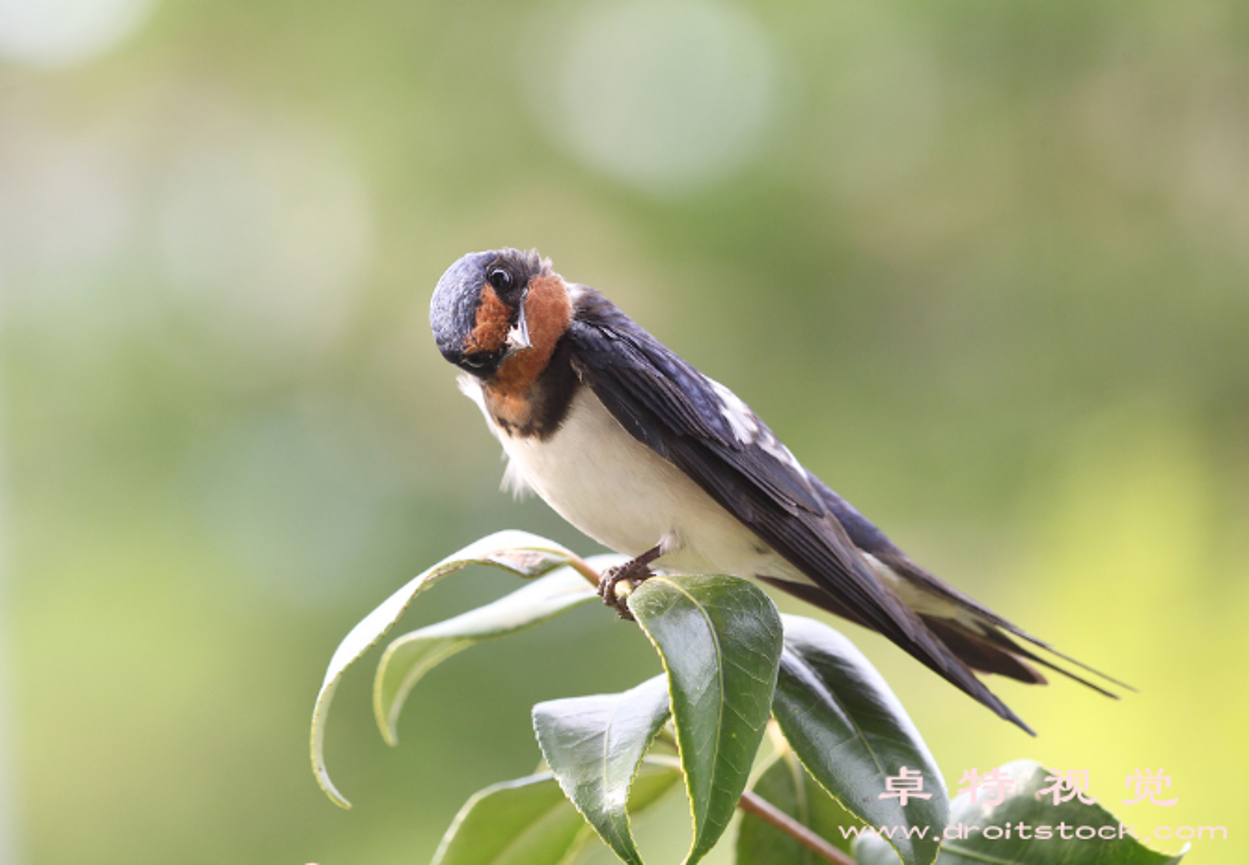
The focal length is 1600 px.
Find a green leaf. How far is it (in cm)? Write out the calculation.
Position in the image: (394, 606)
Endpoints: (312, 724), (526, 532)
Span in the image = √((526 - 312)² + (724 - 532)²) = 288 px
True span ≈ 4.9 cm
Depth = focal length × true span / span in the image = 1600 × 4.9 / 288 = 27.2 cm
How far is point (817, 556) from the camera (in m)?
0.299
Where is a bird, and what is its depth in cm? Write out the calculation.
Position in the image: (692, 472)
Endpoints: (435, 299), (1111, 696)
Span in the image = √((1111 - 435)² + (696 - 299)²) = 784 px
True span ≈ 15.1 cm
Depth = focal length × true span / span in the image = 1600 × 15.1 / 784 = 30.8 cm
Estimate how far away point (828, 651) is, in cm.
27.9
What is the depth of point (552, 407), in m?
0.309
